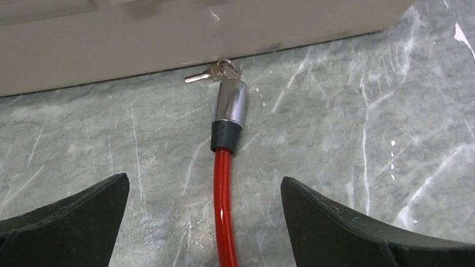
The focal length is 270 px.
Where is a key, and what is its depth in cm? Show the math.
Position in the image: (212, 74)
Edges: (189, 82), (220, 70)
Apparent size = sqrt((220 - 189)^2 + (82 - 70)^2) = 33 px
Real size: about 3.1 cm
Distance from the camera = focal length * real size / apparent size = 270 * 3.1 / 33 = 25.4 cm
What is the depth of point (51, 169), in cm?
22.9
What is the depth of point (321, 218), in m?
0.09
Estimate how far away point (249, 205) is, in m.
0.21
